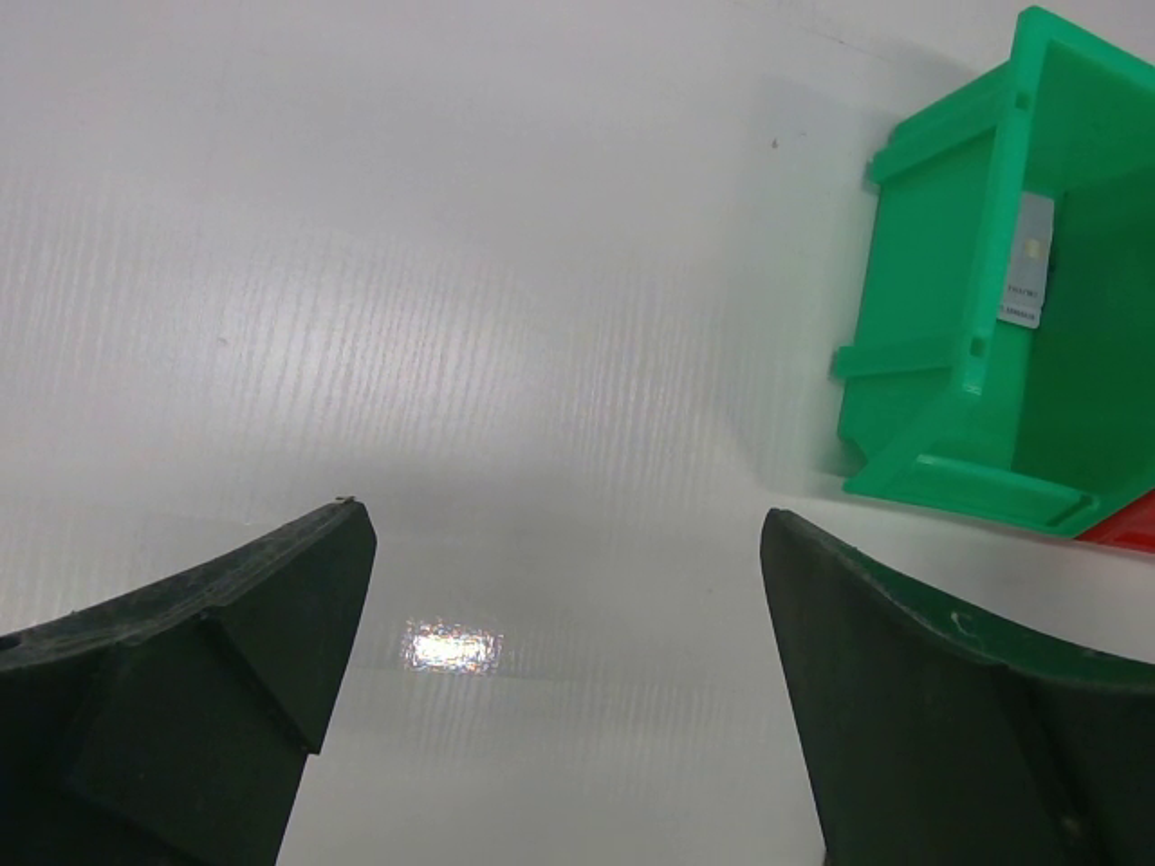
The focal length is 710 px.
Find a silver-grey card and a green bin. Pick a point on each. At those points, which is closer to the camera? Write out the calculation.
Silver-grey card: pixel (1033, 262), depth: about 33.2 cm
Green bin: pixel (939, 307), depth: about 25.8 cm
Compare the depths: 25.8 < 33.2
Closer: green bin
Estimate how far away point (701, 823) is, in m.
0.30
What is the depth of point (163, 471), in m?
0.24
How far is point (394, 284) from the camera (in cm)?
26.1
